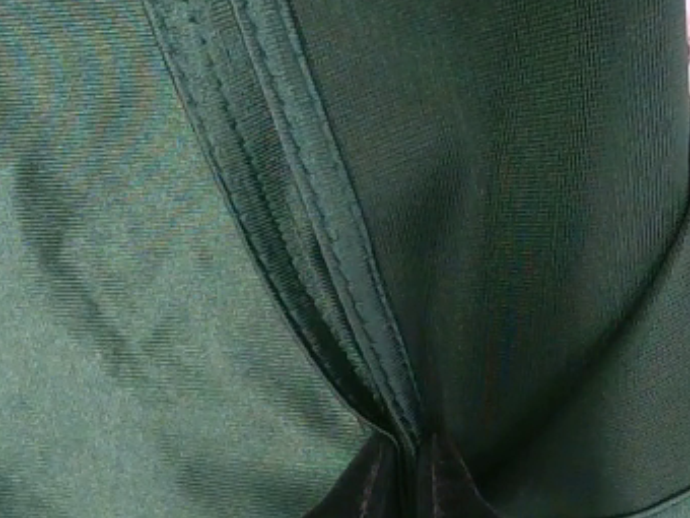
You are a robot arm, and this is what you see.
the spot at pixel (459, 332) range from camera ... 13 cm
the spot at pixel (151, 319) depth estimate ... 14 cm
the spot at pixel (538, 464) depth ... 13 cm
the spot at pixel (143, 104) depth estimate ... 13 cm
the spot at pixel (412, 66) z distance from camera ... 12 cm
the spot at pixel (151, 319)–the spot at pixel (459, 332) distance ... 5 cm
